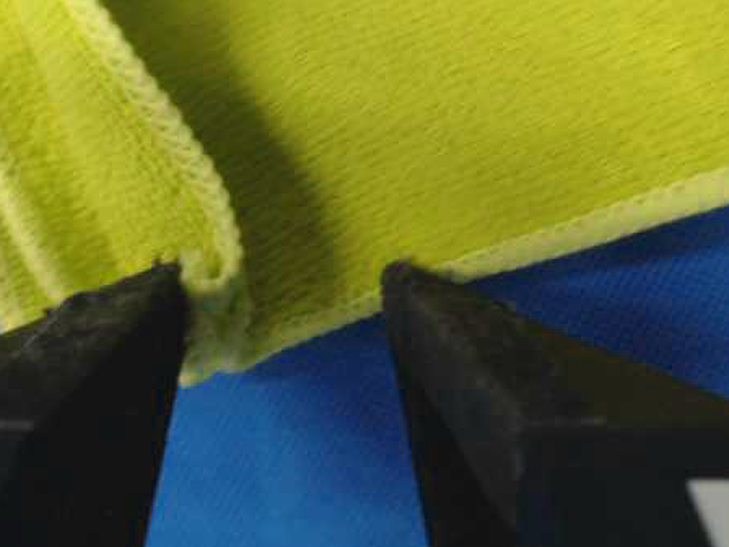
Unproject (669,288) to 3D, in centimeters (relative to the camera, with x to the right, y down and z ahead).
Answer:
(4.9, 0.2, 17.3)

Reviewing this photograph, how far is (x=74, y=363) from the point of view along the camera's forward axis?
10.4 centimetres

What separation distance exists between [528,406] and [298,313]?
7.2cm

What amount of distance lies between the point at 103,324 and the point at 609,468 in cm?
6.0

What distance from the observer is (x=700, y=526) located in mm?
80

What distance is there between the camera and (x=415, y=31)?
0.17 meters

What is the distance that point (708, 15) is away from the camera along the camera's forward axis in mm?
158

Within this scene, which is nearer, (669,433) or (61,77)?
(669,433)

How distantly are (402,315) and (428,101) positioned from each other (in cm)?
4.0

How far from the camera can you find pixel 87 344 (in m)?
0.11

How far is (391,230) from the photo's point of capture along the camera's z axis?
0.533 feet

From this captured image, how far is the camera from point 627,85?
0.16 metres

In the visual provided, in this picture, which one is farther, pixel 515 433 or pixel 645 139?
pixel 645 139

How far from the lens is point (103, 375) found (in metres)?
0.11

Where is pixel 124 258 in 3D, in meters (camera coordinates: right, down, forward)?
(-0.036, -0.002, 0.157)

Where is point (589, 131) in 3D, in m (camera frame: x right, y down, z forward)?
(0.034, -0.021, 0.160)

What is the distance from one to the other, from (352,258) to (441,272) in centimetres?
1.4

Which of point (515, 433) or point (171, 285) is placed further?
point (171, 285)

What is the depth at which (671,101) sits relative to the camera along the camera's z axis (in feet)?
0.52

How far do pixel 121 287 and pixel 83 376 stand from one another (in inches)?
1.49
